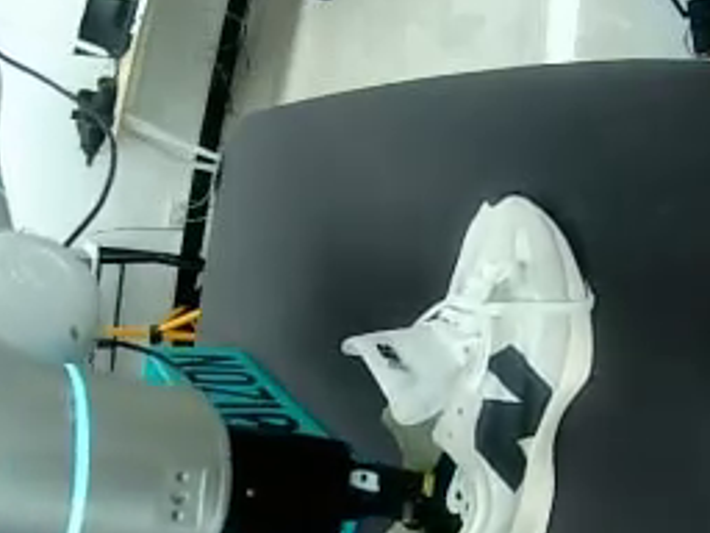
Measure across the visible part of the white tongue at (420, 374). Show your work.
Actual size: about 5.8 cm
Edges: (388, 331), (443, 405)
Apparent size = sqrt((443 - 388)^2 + (405 - 331)^2) = 92 px
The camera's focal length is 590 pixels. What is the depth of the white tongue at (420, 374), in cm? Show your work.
Depth = focal length * actual size / apparent size = 590 * 5.8 / 92 = 37.2 cm
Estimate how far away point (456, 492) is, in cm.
41.2
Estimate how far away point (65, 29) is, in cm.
263.4
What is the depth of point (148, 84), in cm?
302.6
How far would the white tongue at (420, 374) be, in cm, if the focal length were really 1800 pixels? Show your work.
Depth = focal length * actual size / apparent size = 1800 * 5.8 / 92 = 113.5 cm
